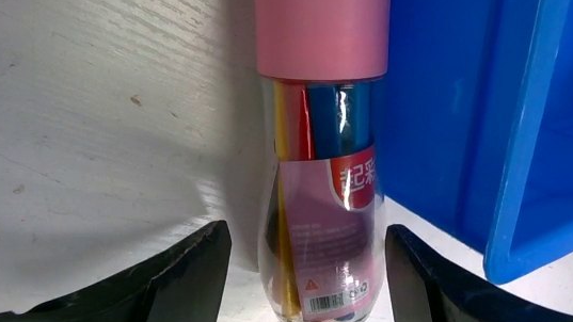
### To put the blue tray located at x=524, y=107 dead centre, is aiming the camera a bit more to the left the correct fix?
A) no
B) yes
A

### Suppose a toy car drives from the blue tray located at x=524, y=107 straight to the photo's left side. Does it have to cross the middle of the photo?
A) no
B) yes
B

